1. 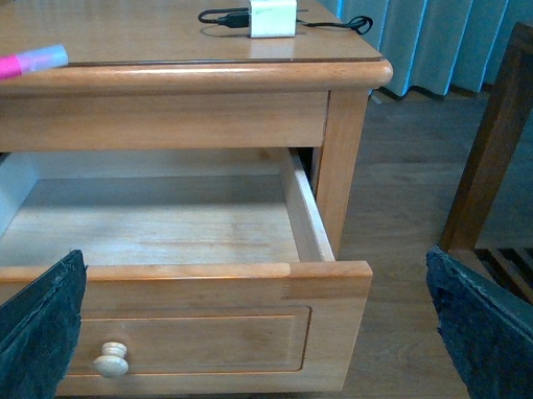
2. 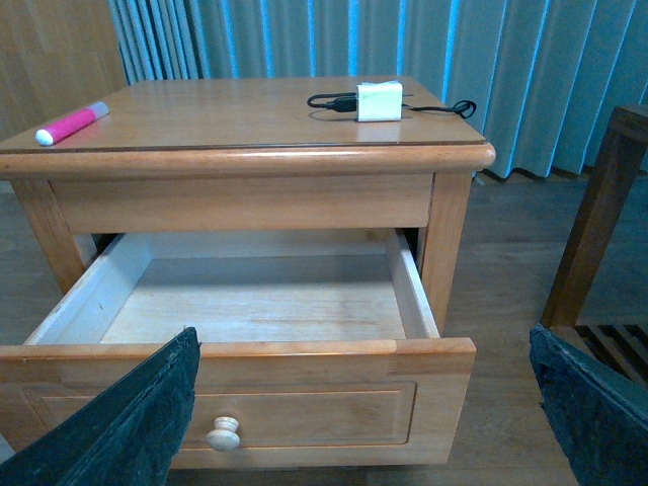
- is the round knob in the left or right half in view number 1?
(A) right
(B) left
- B
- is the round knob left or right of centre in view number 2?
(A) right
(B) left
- B
